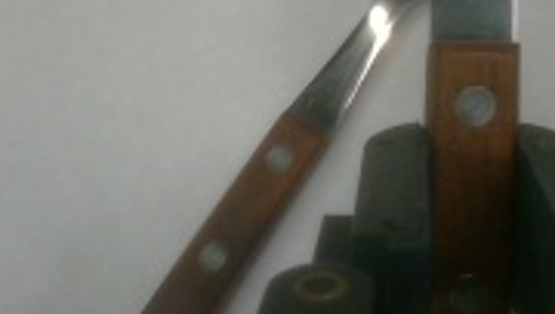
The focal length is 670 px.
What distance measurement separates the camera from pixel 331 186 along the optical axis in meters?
0.164

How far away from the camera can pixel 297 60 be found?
0.560 feet

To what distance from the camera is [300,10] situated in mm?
172

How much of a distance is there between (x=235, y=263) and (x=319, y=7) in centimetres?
6.7

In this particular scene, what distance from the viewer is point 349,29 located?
0.554 ft

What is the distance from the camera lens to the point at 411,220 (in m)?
0.072

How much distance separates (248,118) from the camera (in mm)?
172

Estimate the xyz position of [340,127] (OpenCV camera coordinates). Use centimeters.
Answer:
(1.6, -0.7, 16.5)

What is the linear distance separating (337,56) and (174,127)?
4.5 cm

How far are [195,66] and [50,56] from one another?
38 mm

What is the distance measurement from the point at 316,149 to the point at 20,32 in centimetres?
8.5

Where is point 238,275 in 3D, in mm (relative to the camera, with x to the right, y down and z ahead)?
(-8, 27, 159)

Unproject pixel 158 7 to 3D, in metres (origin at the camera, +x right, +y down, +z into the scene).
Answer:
(-0.029, -0.039, 0.180)

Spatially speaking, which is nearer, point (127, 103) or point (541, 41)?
point (541, 41)

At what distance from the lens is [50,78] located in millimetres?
184

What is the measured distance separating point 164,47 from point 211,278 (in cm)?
6.1

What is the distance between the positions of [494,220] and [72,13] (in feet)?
0.447

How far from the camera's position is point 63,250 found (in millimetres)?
178

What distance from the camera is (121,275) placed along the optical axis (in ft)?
0.570
